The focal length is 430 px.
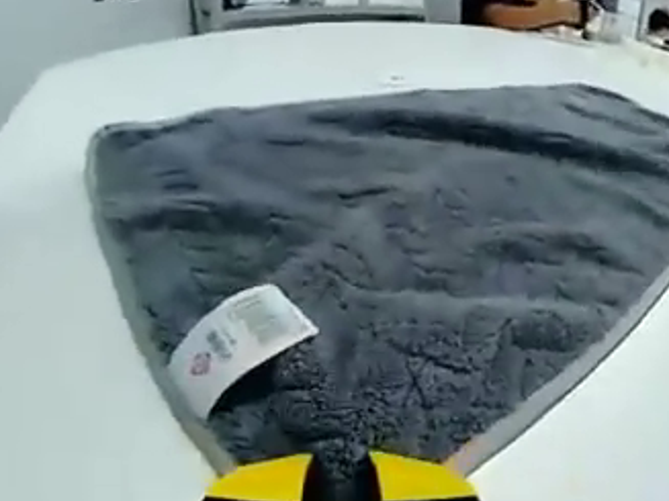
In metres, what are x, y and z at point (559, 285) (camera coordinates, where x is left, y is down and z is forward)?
(-0.108, 0.017, 0.188)

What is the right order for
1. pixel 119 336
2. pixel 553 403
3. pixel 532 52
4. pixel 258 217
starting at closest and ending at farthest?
pixel 553 403
pixel 119 336
pixel 258 217
pixel 532 52

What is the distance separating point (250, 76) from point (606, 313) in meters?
0.477

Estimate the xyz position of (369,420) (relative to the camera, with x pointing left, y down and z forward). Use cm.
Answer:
(-1.0, 5.3, 12.7)

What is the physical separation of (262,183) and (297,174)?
0.90 inches

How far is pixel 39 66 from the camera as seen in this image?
6.096 ft

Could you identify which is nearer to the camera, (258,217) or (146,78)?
(258,217)

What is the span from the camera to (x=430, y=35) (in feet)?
2.881

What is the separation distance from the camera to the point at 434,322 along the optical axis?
16.1cm

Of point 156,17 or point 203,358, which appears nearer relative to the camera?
point 203,358

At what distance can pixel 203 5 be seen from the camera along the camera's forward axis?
2.099 m

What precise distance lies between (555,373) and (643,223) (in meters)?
0.164

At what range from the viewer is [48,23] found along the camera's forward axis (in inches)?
69.49

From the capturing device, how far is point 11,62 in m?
1.723

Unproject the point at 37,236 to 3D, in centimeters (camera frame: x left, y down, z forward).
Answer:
(18.9, -1.0, 22.7)

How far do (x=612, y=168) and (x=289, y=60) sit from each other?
1.525 feet

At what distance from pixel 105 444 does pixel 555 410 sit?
164 millimetres

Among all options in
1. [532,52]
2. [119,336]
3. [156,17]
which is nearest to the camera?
[119,336]

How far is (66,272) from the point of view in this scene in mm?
199

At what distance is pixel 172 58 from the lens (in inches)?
25.68

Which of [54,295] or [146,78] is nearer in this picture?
[54,295]

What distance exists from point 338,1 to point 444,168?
2277 millimetres

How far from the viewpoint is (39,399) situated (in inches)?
5.37
